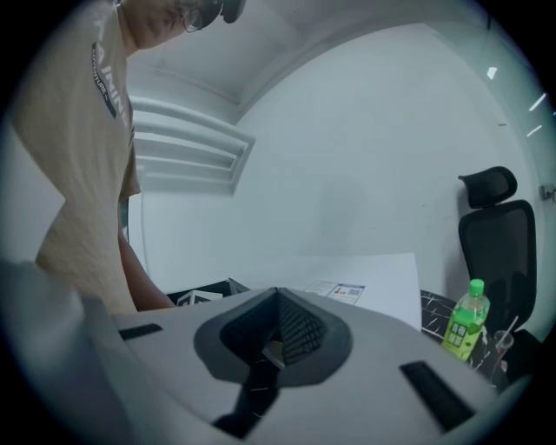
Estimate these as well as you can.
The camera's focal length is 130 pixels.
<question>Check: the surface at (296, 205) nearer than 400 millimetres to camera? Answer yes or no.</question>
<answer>No</answer>
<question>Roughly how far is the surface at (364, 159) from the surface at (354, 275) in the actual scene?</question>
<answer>677 millimetres</answer>
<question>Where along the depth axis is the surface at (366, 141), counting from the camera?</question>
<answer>589 millimetres</answer>
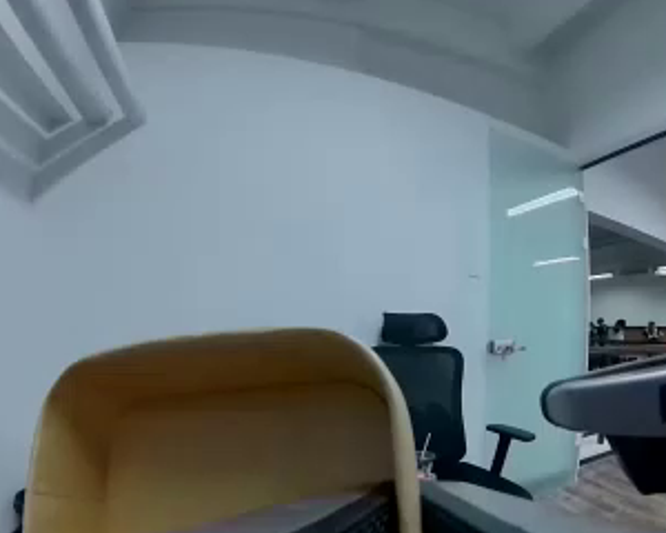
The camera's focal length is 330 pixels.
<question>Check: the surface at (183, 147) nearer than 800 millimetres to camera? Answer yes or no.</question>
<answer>No</answer>
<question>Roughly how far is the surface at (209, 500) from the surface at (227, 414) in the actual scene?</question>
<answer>41 millimetres</answer>
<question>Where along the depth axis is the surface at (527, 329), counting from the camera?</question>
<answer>1792 millimetres</answer>
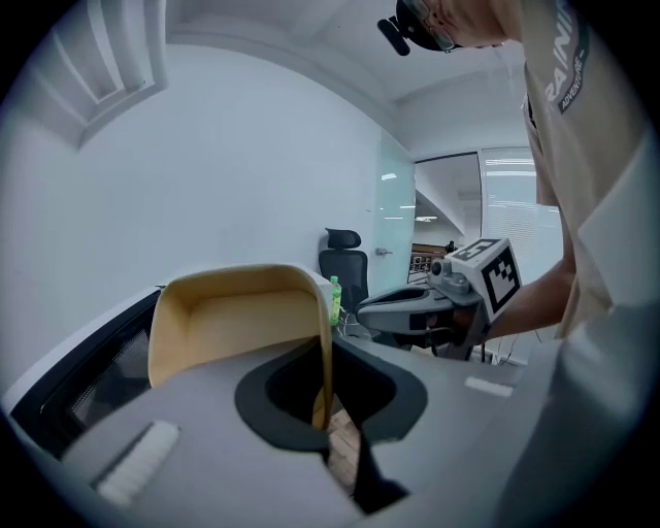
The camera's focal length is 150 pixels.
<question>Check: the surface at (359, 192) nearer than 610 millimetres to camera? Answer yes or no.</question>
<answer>No</answer>
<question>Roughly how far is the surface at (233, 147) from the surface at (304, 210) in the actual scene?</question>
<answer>620 millimetres</answer>
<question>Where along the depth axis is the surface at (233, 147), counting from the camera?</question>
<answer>718 millimetres</answer>
